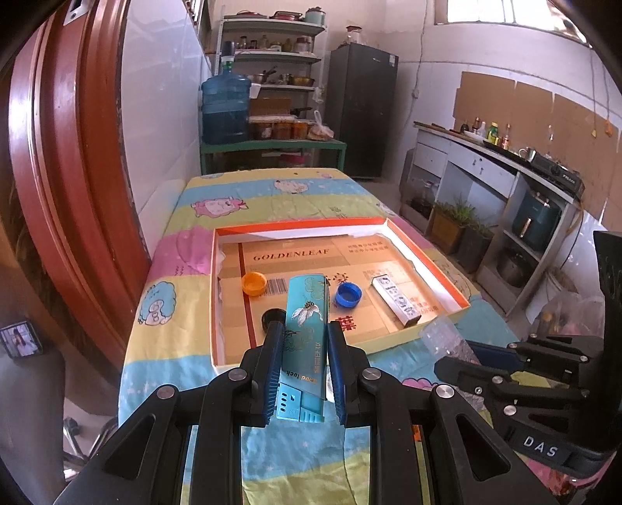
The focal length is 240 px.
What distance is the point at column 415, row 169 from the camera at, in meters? Close to 1.555 meters.
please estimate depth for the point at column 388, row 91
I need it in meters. Close to 1.851 meters.
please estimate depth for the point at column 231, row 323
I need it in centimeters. Its depth is about 24.6 centimeters.
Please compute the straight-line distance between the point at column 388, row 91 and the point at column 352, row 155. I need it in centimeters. Roughly 82.8 centimeters in a straight line.
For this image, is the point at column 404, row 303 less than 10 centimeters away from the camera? no
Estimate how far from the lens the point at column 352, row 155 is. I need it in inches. Maybe 87.9 inches.
